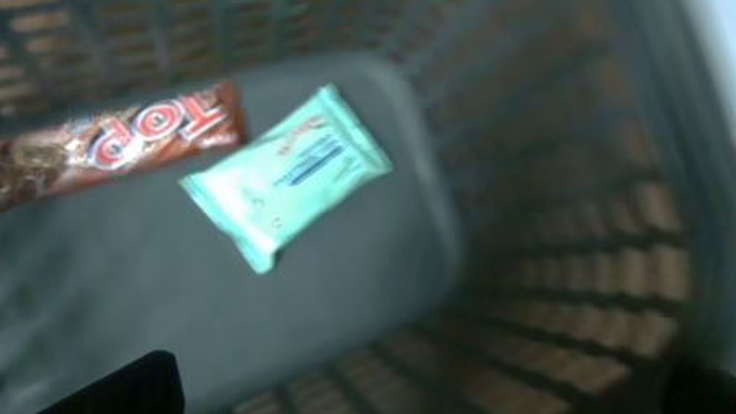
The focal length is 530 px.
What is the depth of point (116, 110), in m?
0.360
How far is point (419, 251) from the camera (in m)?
0.436
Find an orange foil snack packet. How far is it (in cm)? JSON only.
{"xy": [115, 143], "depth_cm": 35.7}
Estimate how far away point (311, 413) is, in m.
0.311
